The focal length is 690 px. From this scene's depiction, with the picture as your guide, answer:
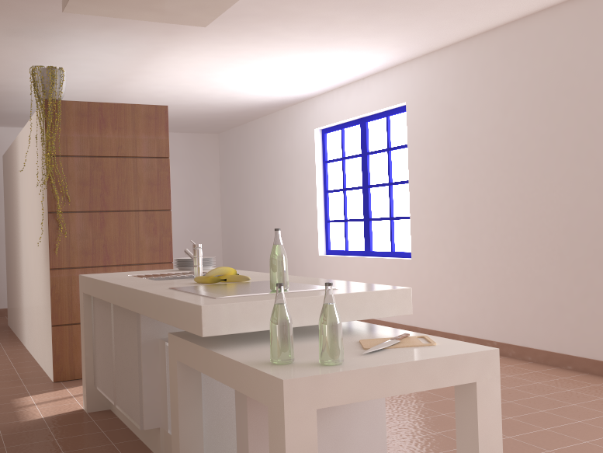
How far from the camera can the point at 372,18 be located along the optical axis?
16.0 feet

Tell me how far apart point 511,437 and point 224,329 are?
5.90 ft

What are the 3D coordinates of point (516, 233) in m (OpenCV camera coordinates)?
(1.60, 0.05, 5.16)

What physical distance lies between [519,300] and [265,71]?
307 centimetres

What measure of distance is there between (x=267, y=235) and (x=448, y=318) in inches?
143

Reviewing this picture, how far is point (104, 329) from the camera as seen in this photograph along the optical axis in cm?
370

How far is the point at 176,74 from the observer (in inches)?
251

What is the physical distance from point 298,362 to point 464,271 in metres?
3.92

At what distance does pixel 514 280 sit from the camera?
204 inches

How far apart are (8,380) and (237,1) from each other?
124 inches

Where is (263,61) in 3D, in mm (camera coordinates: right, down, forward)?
(-335, -1446, 6035)

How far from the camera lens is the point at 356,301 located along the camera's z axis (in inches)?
96.2

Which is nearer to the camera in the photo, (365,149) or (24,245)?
(24,245)

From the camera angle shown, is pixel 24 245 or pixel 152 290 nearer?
pixel 152 290

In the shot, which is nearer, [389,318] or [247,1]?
[247,1]

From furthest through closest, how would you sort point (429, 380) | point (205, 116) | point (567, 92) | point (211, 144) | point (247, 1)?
point (211, 144) > point (205, 116) > point (567, 92) > point (247, 1) > point (429, 380)

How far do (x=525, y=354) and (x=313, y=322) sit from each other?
324 centimetres

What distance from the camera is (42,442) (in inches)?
135

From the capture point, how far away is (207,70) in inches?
247

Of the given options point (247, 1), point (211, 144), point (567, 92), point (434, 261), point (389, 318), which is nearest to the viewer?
point (247, 1)

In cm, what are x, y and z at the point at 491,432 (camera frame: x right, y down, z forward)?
(57, 62, 210)

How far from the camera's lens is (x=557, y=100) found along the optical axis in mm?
4784

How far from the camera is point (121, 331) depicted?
3346 millimetres
